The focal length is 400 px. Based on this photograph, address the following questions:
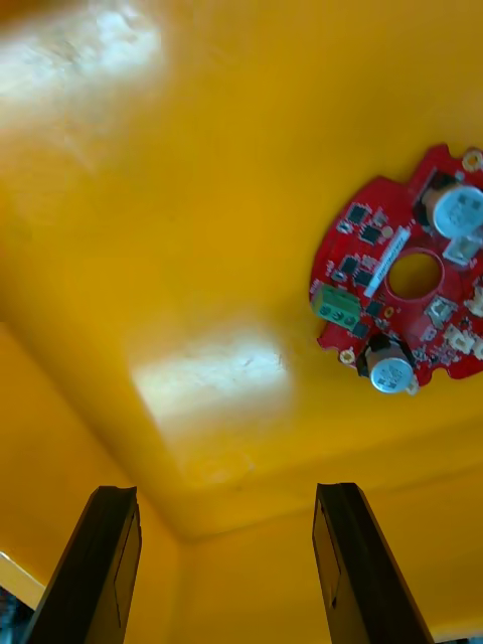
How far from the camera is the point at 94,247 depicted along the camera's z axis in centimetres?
14.8

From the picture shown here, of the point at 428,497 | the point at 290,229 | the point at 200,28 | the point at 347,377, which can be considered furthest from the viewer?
the point at 428,497

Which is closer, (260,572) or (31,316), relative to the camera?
(31,316)

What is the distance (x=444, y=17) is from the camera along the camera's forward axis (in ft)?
0.372

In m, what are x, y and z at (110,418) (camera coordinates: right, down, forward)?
(-0.059, 0.052, 0.192)

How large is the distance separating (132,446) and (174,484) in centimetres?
3.7

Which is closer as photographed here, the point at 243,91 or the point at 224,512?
the point at 243,91

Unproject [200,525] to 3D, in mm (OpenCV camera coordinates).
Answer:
(-19, 129, 238)

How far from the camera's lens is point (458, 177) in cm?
13.1

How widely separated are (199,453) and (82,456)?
0.189 ft

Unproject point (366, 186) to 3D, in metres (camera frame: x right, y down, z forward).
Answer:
(0.047, -0.043, 0.136)

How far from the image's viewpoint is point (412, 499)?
217mm

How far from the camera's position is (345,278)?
0.495 feet

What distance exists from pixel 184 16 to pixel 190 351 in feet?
0.389

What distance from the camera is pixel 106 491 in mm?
98

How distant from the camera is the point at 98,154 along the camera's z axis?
0.132 m

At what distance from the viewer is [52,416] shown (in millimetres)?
175

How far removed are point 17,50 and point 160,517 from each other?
9.16 inches

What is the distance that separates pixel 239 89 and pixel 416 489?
0.718ft

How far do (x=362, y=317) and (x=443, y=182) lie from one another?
0.056 m

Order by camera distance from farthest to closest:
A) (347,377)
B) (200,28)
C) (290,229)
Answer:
(347,377) > (290,229) > (200,28)

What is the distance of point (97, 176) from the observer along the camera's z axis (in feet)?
0.444
